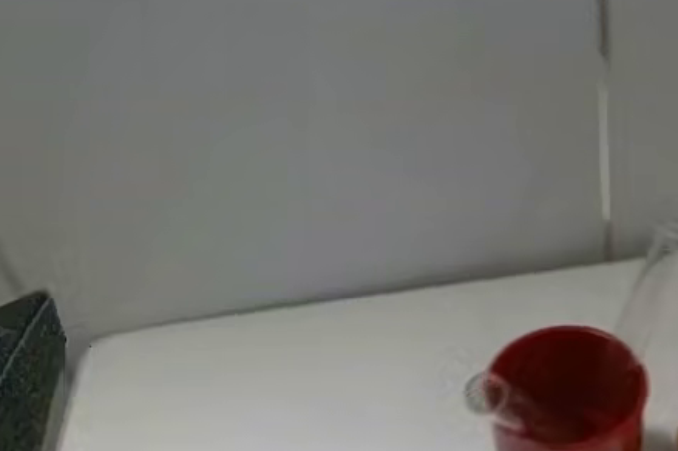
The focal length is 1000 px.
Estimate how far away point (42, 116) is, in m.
0.605
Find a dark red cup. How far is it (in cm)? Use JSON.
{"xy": [575, 388], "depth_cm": 55.3}
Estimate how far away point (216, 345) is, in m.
0.699
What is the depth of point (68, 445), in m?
0.665
